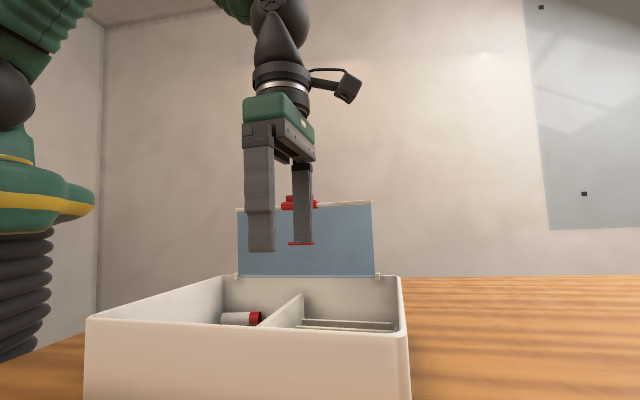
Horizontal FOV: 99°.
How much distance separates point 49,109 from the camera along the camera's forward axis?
1.816 meters

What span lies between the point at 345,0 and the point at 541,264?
2.105 meters

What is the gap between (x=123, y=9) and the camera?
2.064m

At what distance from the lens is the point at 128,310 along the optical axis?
0.348 m

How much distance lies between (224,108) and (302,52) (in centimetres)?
68.5

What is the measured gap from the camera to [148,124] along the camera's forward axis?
2105 mm

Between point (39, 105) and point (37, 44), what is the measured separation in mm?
1999

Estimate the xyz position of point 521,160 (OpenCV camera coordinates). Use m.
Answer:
(1.209, -0.237, 1.660)

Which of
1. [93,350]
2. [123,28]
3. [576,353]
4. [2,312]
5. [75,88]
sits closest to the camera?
[93,350]

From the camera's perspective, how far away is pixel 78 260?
194.3cm

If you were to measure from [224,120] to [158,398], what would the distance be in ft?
6.474

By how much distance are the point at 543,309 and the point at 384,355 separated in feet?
1.703

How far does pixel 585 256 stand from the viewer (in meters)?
1.564

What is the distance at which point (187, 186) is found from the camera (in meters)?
2.007

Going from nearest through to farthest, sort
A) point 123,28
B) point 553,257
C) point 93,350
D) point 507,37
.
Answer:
point 93,350 → point 553,257 → point 507,37 → point 123,28

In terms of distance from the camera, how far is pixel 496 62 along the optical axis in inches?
68.16

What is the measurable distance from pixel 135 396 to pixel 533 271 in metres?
1.954

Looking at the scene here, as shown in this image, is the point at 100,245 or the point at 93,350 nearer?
the point at 93,350

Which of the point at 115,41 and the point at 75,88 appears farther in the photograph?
the point at 115,41

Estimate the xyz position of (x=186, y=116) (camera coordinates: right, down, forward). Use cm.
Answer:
(-99.2, -62.1, 205.7)

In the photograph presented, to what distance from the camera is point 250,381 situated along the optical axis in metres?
0.244

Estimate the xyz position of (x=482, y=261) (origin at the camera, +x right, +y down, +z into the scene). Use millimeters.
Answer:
(968, 366, 1648)

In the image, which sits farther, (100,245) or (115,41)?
(115,41)
